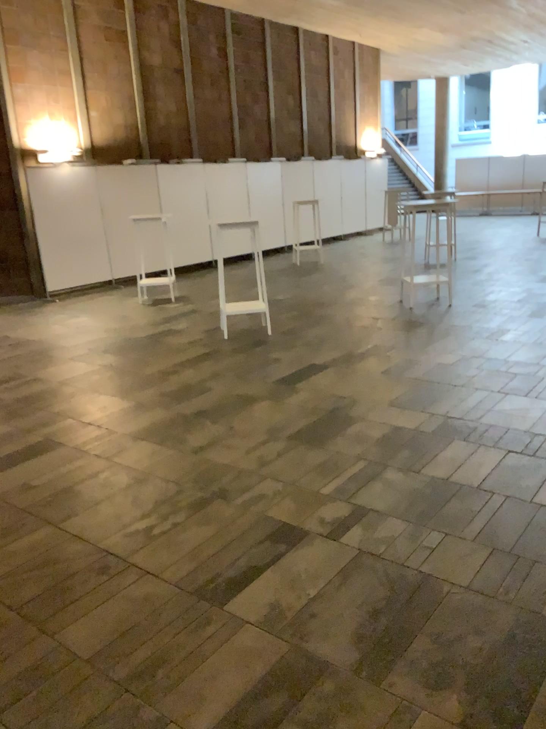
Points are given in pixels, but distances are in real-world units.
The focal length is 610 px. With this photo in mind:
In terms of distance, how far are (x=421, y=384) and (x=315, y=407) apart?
0.83 meters

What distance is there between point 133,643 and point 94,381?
310 centimetres

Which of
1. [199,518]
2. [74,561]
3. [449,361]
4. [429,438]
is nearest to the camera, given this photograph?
[74,561]

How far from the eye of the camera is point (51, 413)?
434 cm

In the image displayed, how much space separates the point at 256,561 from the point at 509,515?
3.73 feet

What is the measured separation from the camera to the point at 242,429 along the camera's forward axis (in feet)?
12.5

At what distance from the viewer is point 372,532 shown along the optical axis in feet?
8.69

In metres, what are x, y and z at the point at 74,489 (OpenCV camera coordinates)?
(-1.04, 0.70, 3.20)

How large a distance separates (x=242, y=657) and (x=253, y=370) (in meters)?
3.06

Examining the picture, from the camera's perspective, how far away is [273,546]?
8.54ft

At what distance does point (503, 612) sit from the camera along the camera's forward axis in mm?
2123

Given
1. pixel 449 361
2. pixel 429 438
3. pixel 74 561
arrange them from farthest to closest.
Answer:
pixel 449 361, pixel 429 438, pixel 74 561

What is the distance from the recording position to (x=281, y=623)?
2.14 metres

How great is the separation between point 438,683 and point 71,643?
1228 millimetres

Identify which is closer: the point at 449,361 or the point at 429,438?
the point at 429,438

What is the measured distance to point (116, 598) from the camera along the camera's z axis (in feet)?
7.64

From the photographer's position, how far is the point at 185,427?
3.91 metres

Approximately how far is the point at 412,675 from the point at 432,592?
0.41 m

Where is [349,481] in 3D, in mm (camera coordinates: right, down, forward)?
(398, 636, 3105)

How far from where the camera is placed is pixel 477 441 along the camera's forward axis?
3.44 m

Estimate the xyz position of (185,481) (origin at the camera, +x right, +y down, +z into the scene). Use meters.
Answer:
(-0.46, 0.66, 3.21)

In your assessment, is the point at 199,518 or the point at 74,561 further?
the point at 199,518
